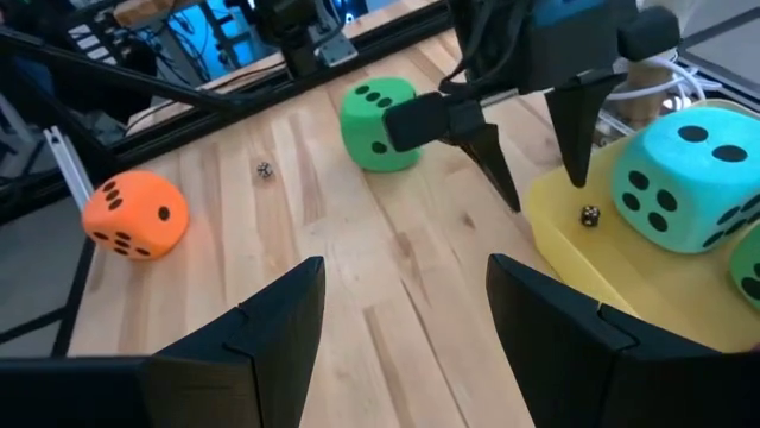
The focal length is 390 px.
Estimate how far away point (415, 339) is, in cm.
32.4
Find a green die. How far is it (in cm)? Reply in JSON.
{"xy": [381, 93], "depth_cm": 42.3}
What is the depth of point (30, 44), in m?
0.477
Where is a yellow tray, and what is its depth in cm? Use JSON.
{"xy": [669, 287], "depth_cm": 29.6}
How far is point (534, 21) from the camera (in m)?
0.189
